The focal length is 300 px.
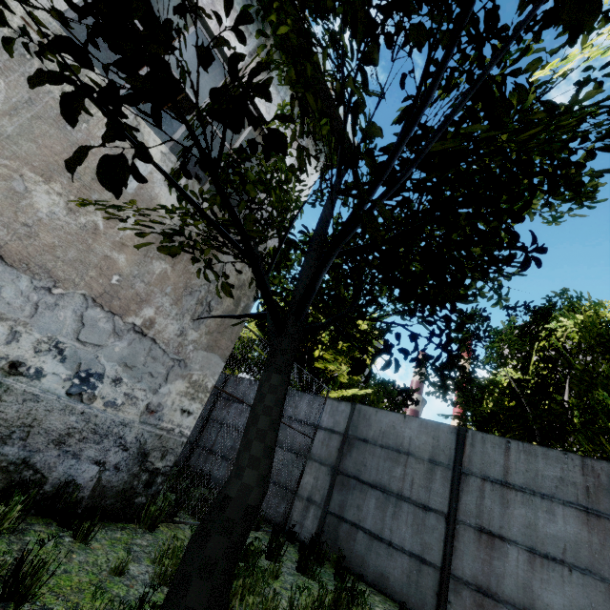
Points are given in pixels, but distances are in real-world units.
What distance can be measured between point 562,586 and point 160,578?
21.5ft

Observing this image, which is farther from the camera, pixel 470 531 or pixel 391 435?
pixel 391 435

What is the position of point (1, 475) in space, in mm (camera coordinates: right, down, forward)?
(-3598, 2017, 3615)

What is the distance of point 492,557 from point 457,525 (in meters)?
0.70

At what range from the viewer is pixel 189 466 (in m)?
9.54

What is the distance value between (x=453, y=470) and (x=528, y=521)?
146 cm

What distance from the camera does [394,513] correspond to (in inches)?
277

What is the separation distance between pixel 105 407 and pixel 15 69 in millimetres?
4444

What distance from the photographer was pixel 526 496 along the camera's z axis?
6.06m

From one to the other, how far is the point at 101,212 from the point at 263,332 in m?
8.24

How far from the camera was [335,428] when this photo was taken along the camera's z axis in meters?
8.98

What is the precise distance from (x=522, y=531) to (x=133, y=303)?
818 centimetres

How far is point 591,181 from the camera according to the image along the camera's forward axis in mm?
3768

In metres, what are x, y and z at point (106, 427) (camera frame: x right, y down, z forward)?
(-2.93, 1.80, 4.49)

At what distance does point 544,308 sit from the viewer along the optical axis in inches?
424

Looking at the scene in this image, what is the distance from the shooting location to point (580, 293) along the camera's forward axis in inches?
441

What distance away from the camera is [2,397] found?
11.8ft

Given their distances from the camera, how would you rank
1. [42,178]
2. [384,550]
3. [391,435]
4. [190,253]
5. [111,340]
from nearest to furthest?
[190,253], [42,178], [111,340], [384,550], [391,435]

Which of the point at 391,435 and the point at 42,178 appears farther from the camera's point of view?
the point at 391,435

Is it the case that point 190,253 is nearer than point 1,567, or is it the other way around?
point 190,253

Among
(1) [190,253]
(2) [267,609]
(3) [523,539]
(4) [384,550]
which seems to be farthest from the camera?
(4) [384,550]

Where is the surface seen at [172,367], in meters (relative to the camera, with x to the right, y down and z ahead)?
(-2.31, 1.08, 5.29)

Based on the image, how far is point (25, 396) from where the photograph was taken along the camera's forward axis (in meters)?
3.77
